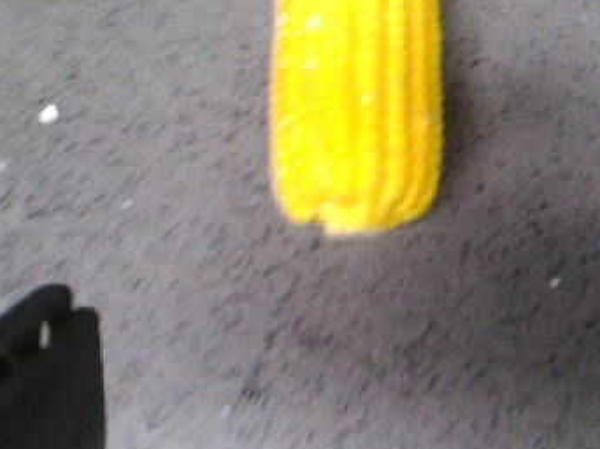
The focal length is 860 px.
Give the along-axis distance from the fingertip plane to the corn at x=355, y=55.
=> 0.141 m
